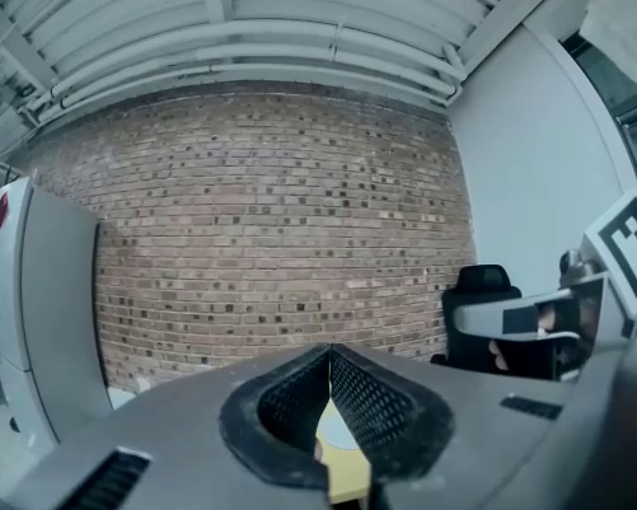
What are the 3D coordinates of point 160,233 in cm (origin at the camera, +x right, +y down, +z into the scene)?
(-91.4, -11.8, 93.3)

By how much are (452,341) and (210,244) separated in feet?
5.025

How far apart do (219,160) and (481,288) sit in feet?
6.025

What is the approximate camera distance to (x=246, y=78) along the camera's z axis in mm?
1076

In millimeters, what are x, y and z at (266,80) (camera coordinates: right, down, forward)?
(-409, -1315, 1115)

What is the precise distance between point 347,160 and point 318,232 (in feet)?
1.686

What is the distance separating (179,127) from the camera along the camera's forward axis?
0.996 m

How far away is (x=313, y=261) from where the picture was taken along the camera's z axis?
3.441 ft

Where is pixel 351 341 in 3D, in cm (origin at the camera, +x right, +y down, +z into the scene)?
(18.6, 49.7, 103.6)

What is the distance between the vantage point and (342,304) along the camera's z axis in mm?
1050

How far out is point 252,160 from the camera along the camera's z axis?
3.441 feet

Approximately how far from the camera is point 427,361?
1090 mm

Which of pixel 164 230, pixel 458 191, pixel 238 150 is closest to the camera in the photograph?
pixel 164 230

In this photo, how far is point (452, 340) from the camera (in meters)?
0.983

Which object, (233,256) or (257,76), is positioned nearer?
(233,256)

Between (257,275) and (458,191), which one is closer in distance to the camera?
(257,275)

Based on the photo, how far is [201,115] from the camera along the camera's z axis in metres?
1.025

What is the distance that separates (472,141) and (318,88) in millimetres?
1322

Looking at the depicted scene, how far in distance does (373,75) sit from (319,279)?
1501 mm

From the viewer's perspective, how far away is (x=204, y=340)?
921 millimetres

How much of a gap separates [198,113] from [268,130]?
54.6 cm

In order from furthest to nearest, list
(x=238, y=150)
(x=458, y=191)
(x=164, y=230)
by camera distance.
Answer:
1. (x=458, y=191)
2. (x=238, y=150)
3. (x=164, y=230)

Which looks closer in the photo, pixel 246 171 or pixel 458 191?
pixel 246 171
